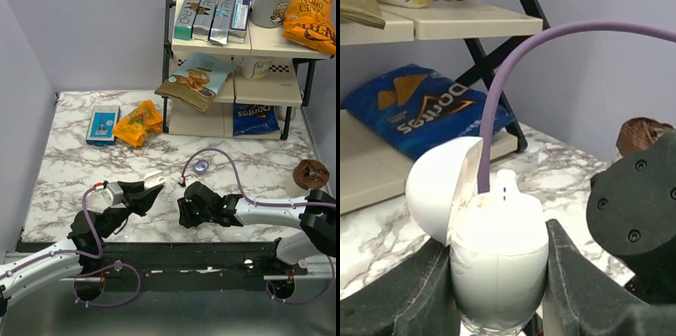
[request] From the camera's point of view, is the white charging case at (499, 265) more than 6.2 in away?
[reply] no
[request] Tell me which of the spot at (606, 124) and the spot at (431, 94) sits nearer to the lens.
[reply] the spot at (431, 94)
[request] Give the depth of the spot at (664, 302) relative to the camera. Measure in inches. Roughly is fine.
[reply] about 9 in
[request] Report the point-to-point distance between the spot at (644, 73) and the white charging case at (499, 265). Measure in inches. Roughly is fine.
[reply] about 30 in
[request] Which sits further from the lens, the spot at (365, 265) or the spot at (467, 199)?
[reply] the spot at (365, 265)
